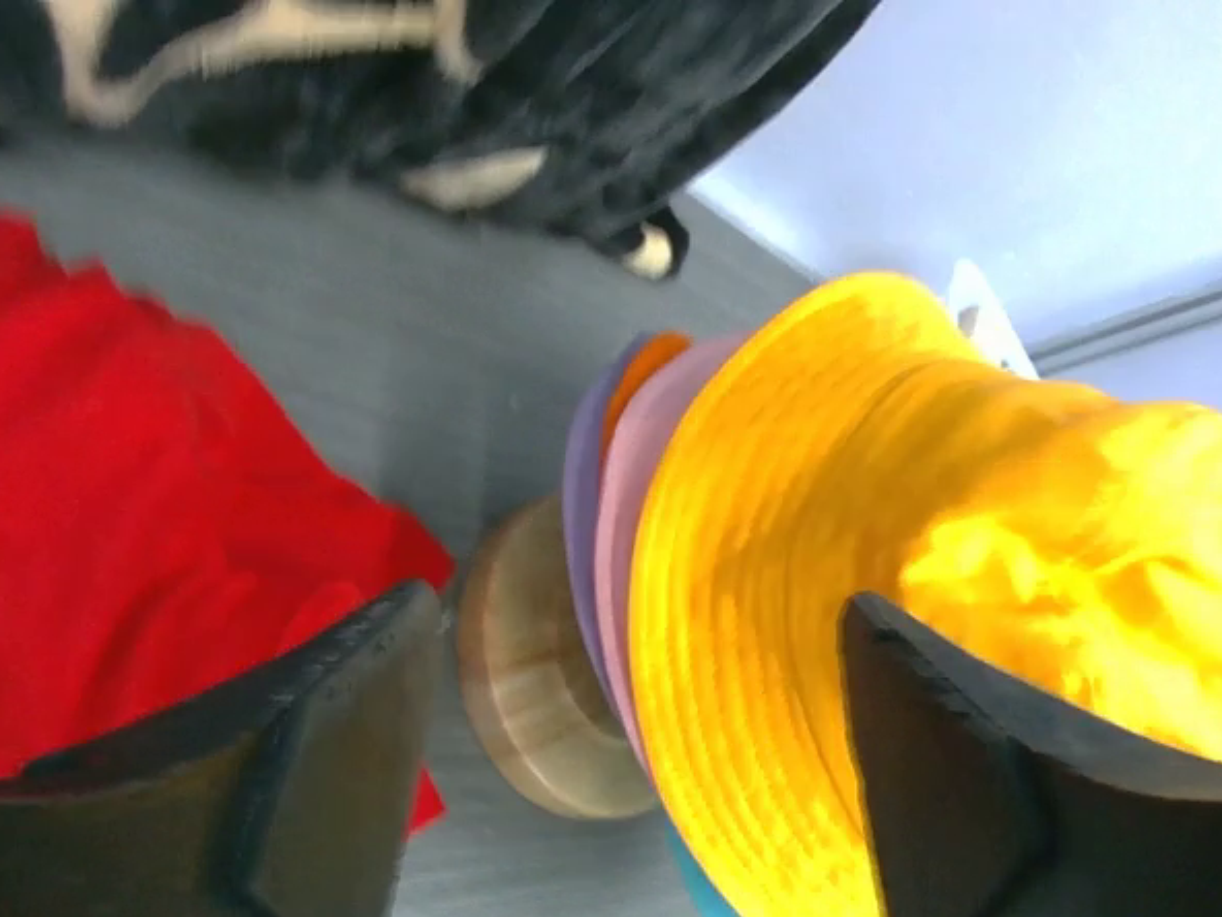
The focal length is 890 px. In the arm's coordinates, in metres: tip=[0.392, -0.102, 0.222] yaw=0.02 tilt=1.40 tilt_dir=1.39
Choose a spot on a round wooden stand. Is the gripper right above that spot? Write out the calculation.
Round wooden stand: pixel (527, 684)
Spot straight below the gripper: (134, 750)
Error right in the image ≈ 0.140 m
Error up in the image ≈ 0.043 m
Image right, in the arm's axes = (cos(yaw), sin(yaw)) = (cos(0.02), sin(0.02)) = (1.000, 0.020)
Image up, in the arm's axes = (-sin(yaw), cos(yaw)) = (-0.020, 1.000)
Move = error right × image right + error up × image up = 0.140 × (1.000, 0.020) + 0.043 × (-0.020, 1.000) = (0.139, 0.046) m
Goal = tip + move = (0.392, -0.102) + (0.139, 0.046) = (0.531, -0.056) m
Length of the move = √(0.139² + 0.046²) = 0.146 m
Lined up (within 0.02 m)? 0.146 ≥ 0.02, so no
